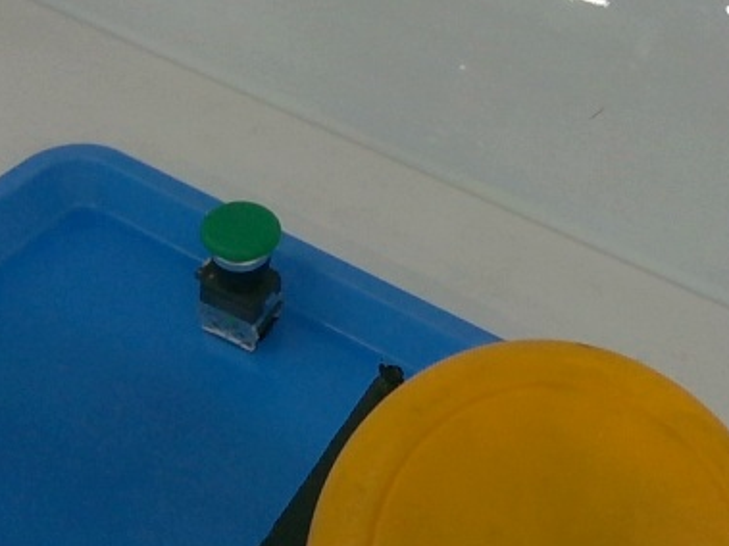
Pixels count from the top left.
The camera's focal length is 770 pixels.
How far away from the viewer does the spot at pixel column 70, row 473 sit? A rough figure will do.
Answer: Roughly 36 cm.
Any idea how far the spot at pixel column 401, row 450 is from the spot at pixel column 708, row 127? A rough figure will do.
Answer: Roughly 48 cm.
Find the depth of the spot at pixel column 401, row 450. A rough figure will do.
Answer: Roughly 6 cm.
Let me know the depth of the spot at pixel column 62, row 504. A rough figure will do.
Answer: Roughly 35 cm.
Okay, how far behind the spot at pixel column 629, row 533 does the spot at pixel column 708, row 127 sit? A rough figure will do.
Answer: Roughly 42 cm.
